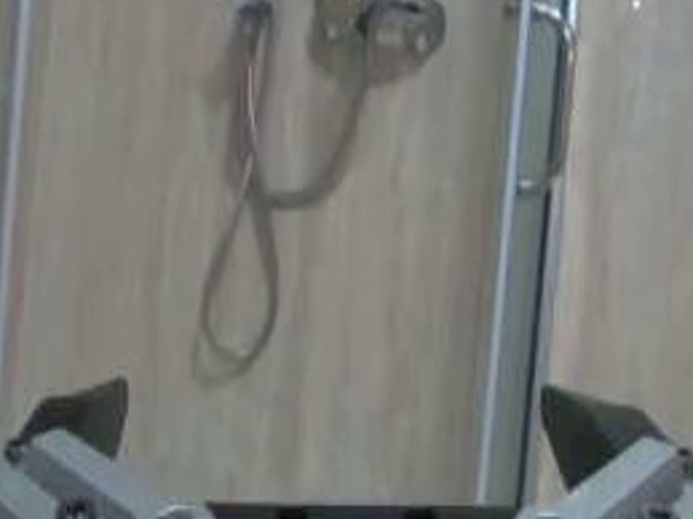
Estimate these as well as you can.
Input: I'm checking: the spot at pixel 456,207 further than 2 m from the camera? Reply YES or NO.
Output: NO
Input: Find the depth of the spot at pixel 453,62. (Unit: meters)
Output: Depth: 1.343 m.
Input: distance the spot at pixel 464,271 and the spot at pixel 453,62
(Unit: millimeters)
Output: It comes to 241 mm.
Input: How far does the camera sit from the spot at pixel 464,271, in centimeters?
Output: About 134.9 cm from the camera.
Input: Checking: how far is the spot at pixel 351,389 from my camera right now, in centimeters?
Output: Estimated at 138.3 cm.
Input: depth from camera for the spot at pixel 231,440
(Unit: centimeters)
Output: Estimated at 141.9 cm.
